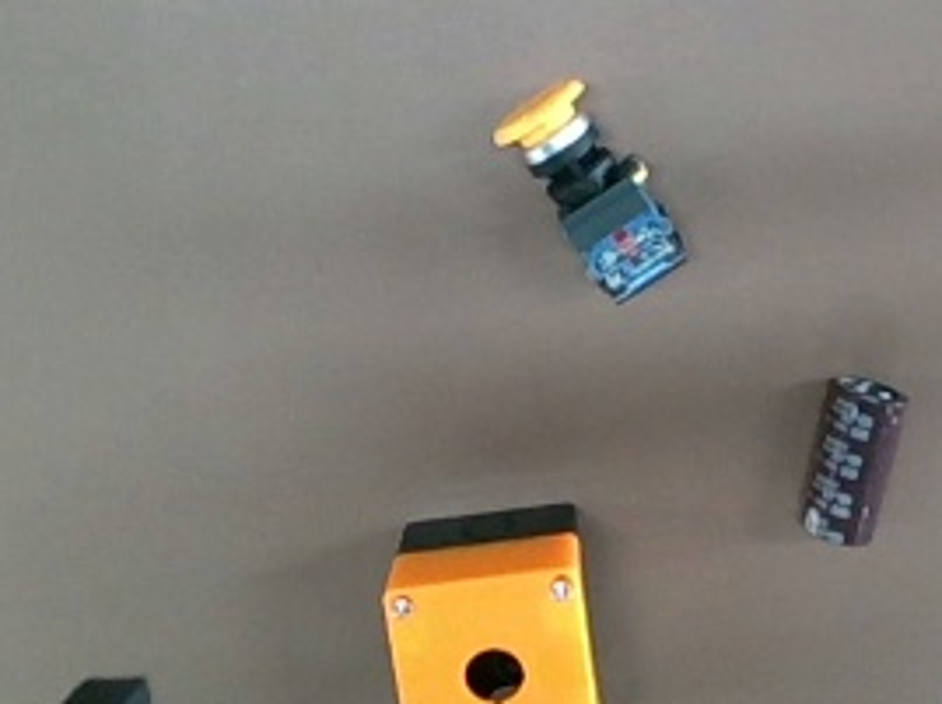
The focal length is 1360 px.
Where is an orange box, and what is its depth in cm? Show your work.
Pixel: (485, 607)
Opposite edges: (395, 654), (586, 630)
Apparent size = √((586 − 395)² + (654 − 630)²) = 193 px
True size ≈ 7.0 cm
Distance from the camera = focal length × true size ÷ apparent size = 1360 × 7.0 ÷ 193 = 49.3 cm
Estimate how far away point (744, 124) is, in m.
0.524
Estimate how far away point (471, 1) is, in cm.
50.9
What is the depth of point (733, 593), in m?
0.563
